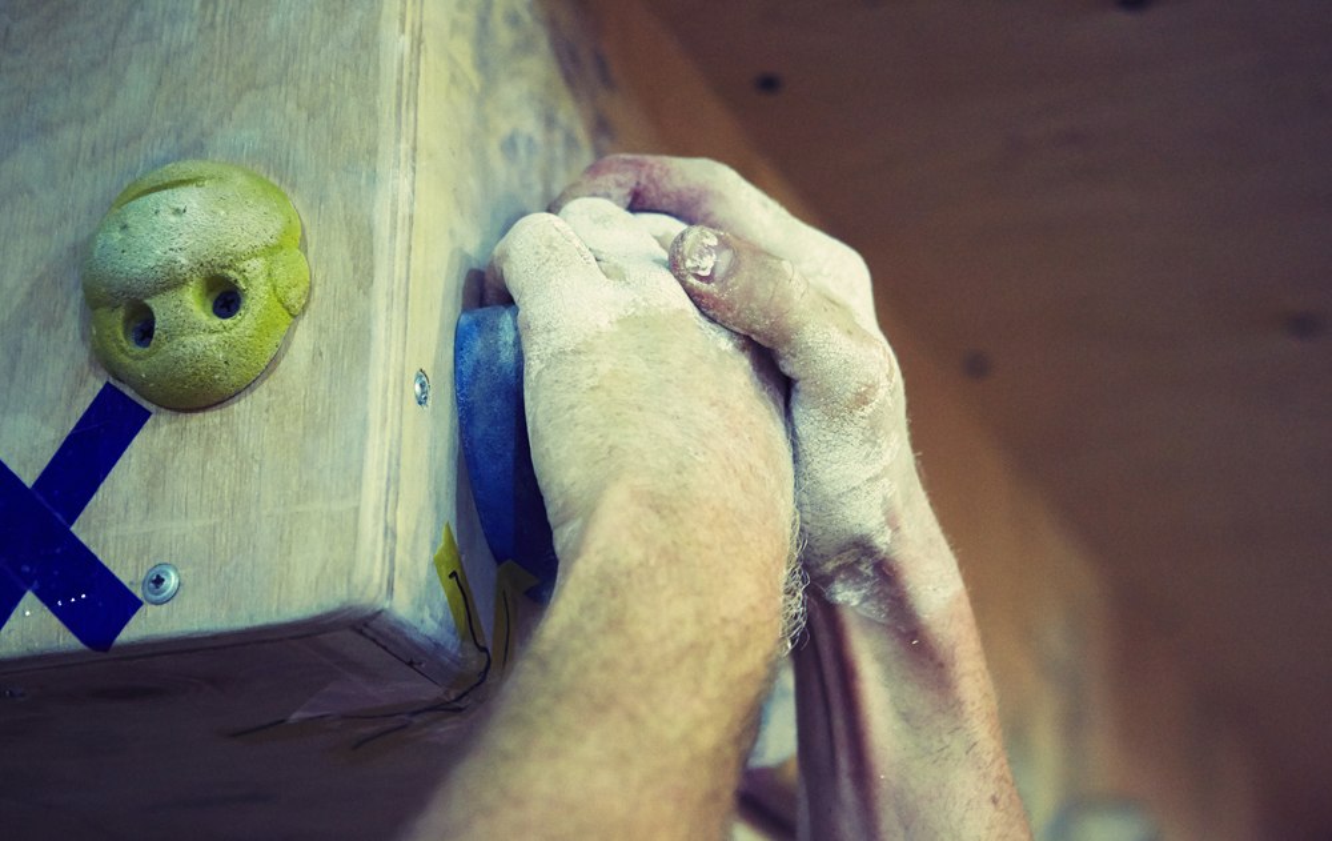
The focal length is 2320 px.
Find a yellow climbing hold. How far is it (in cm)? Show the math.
Position in the image: (195, 281)
Endpoints: (152, 401), (237, 167)
Apparent size = sqrt((237 - 152)**2 + (401 - 167)**2) = 249 px
Real size ~ 8.5 cm
Depth = focal length * real size / apparent size = 2320 * 8.5 / 249 = 79.2 cm
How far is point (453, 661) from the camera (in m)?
0.804
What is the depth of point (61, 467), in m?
0.801
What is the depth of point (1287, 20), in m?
1.088
